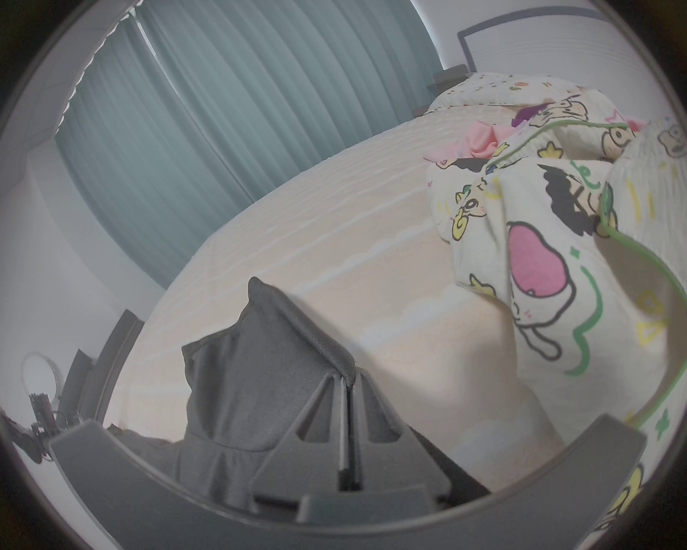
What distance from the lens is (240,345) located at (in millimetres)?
157

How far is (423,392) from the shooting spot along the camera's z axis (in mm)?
77

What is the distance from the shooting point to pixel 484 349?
0.075m

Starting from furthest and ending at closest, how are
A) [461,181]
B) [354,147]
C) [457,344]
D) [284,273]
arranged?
[354,147], [284,273], [461,181], [457,344]

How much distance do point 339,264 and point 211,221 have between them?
65.12 inches

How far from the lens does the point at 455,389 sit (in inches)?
2.79

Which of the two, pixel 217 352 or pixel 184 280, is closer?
pixel 217 352

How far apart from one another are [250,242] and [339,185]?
22.5 centimetres

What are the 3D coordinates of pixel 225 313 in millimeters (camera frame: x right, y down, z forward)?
(-154, 50, 216)

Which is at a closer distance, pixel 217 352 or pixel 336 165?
pixel 217 352

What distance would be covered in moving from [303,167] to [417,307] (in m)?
1.337

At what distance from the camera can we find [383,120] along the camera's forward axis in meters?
1.000

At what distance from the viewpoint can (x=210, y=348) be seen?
0.510 ft

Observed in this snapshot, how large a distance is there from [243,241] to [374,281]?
396 mm

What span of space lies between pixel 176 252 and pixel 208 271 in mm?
1689

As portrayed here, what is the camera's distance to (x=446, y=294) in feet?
0.346

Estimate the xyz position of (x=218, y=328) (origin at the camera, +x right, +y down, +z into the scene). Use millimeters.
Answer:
(-157, 66, 201)

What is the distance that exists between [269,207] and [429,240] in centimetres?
56.5

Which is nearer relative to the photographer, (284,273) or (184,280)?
(284,273)

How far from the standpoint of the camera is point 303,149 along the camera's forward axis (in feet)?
3.540

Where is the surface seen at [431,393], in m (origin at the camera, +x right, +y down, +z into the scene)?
(0.042, 0.057, 0.075)

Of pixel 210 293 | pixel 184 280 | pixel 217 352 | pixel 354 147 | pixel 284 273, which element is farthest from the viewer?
pixel 354 147

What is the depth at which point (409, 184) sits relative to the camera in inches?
8.78
